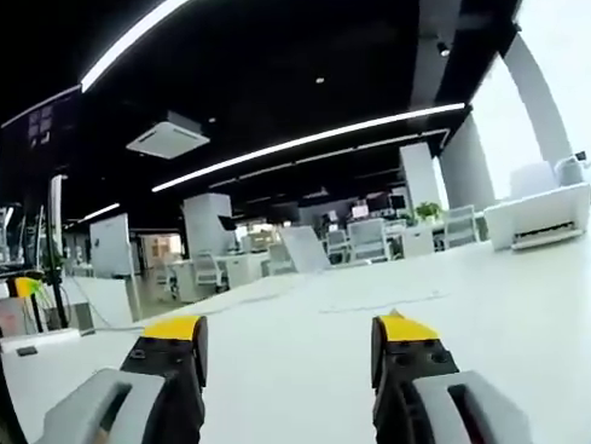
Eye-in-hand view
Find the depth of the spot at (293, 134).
Depth: 418.2 centimeters.
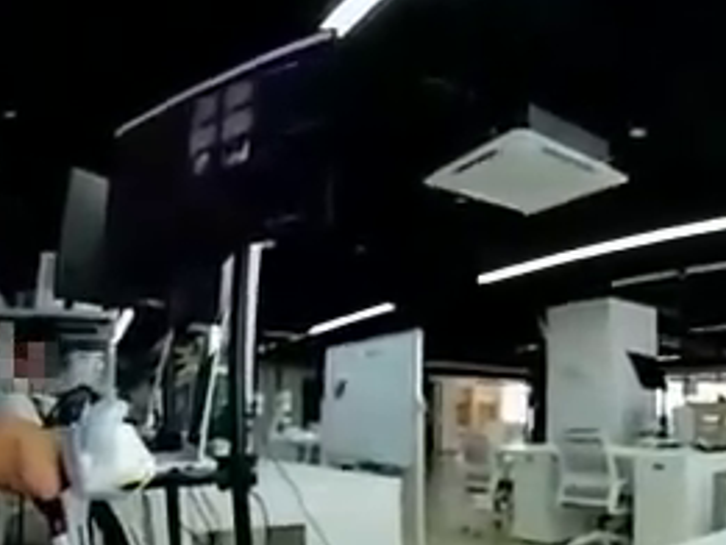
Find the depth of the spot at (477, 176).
Depth: 359.9 centimeters.
